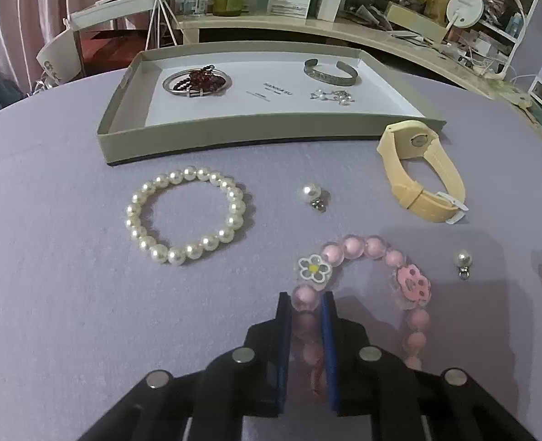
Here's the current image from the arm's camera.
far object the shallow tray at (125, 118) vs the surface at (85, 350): shallow tray at (125, 118)
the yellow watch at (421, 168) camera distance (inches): 8.3
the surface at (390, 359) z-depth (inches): 2.7
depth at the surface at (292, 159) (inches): 7.7
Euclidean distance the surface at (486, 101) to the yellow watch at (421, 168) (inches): 15.8
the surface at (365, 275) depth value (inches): 5.6
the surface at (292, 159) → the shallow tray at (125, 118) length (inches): 5.8
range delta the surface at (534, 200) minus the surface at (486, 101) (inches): -7.2
